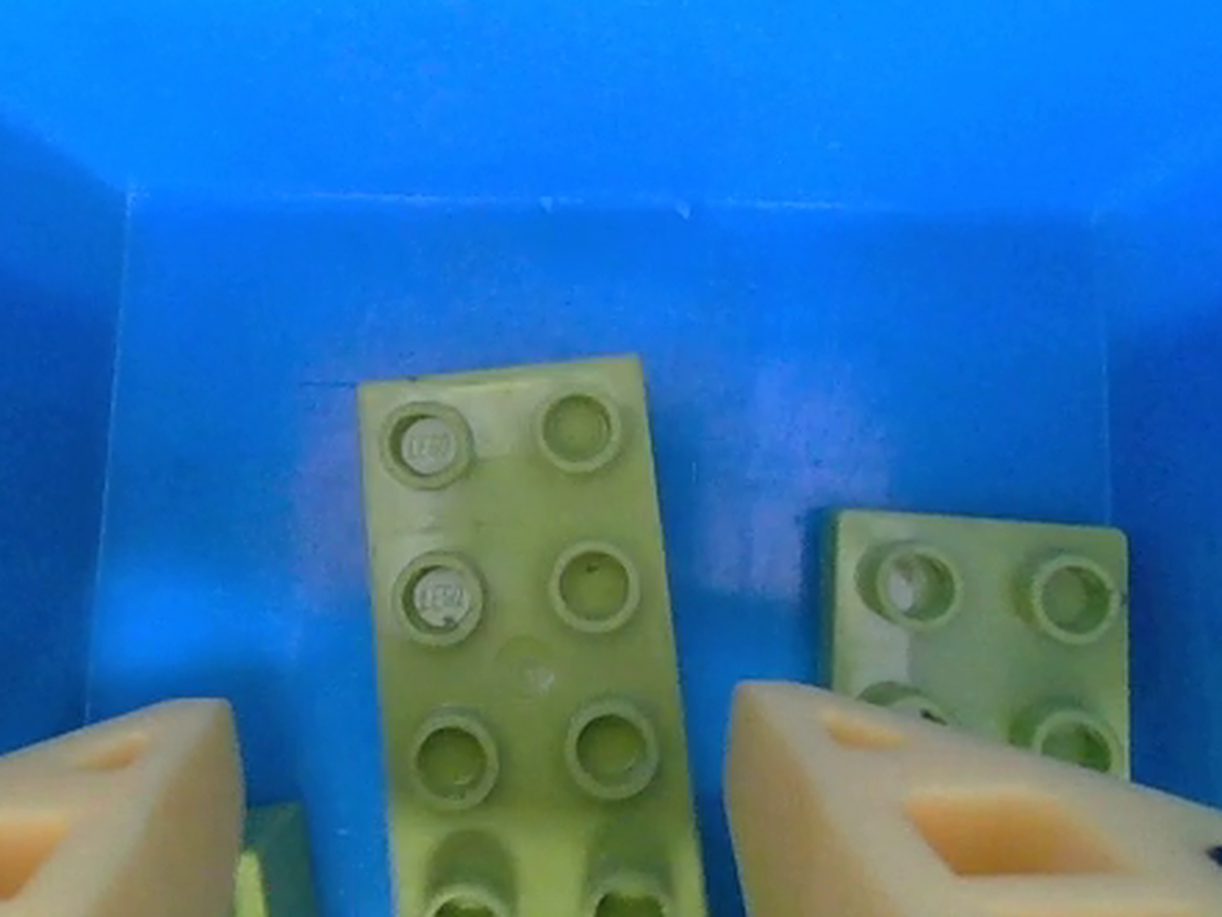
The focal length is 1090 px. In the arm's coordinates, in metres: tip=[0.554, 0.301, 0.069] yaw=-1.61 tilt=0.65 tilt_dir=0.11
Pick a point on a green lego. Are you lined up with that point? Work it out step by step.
Green lego: pixel (550, 871)
Going straight down, the gripper lands at: (501, 709)
Error right in the image: about 0.005 m
Error up in the image: about -0.017 m
Image right, in the arm's axes = (cos(yaw), sin(yaw)) = (cos(-1.61), sin(-1.61)) = (-0.039, -0.999)
Image up, in the arm's axes = (-sin(yaw), cos(yaw)) = (0.999, -0.039)
Move = error right * image right + error up * image up = 0.005 * (-0.039, -0.999) + (-0.017) * (0.999, -0.039) = (-0.017, -0.004) m
Goal = tip + move = (0.554, 0.301) + (-0.017, -0.004) = (0.537, 0.297) m
Length of the move = sqrt((-0.017)^2 + (-0.004)^2) = 0.017 m
Lined up (within 0.02 m)? 0.017 < 0.02, so yes
